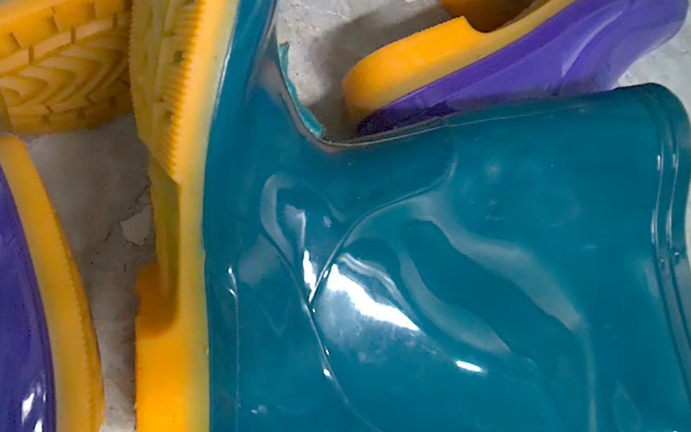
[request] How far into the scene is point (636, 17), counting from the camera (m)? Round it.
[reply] 0.36 m
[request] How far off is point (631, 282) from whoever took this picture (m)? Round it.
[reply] 0.28 m
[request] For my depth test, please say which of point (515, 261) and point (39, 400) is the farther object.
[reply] Point (515, 261)
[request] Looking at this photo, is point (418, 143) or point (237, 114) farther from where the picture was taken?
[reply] Point (418, 143)
